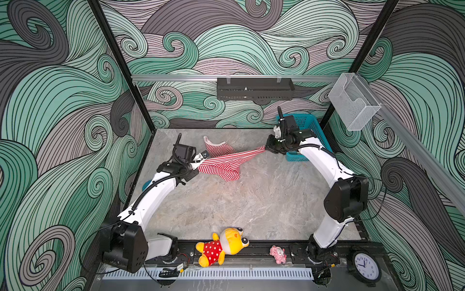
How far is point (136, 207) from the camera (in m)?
0.449
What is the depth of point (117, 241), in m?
0.433
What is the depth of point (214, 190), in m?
0.954
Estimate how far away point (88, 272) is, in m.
0.704
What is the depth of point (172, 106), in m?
1.124
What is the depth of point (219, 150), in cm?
109.3
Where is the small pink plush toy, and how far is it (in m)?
(279, 254), 0.716 m
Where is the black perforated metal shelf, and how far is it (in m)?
(278, 88), 0.970 m
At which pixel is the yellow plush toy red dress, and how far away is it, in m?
(231, 241), 0.712 m
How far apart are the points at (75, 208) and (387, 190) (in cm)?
125.2
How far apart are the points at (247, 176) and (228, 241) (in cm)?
37.4
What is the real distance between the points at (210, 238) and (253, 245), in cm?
19.1
